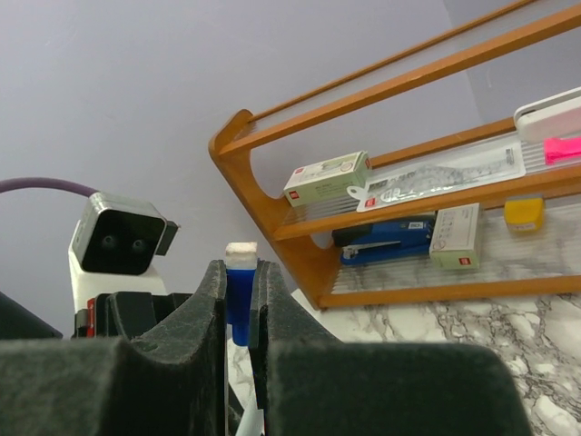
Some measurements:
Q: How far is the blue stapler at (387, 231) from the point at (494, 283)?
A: Estimated: 16.3 cm.
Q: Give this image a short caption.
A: Robot gripper beside a stationery shelf
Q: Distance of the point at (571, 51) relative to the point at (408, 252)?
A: I'd say 34.9 cm.
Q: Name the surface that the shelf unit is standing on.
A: A white and grey marble-patterned surface
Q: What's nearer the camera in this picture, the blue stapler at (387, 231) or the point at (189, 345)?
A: The point at (189, 345) is nearer.
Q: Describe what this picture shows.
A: A dark gripper holds a small blue object with a white top near a wooden-framed shelf of small boxes and stationery, with another robot device visible on the left.
